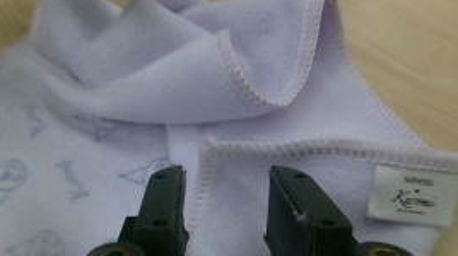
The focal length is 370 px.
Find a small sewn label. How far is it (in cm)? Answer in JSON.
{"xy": [416, 193], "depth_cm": 12.1}
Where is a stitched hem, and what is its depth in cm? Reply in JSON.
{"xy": [209, 152], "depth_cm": 15.4}
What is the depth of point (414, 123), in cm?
16.8
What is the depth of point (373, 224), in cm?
12.4
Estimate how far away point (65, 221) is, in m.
0.169
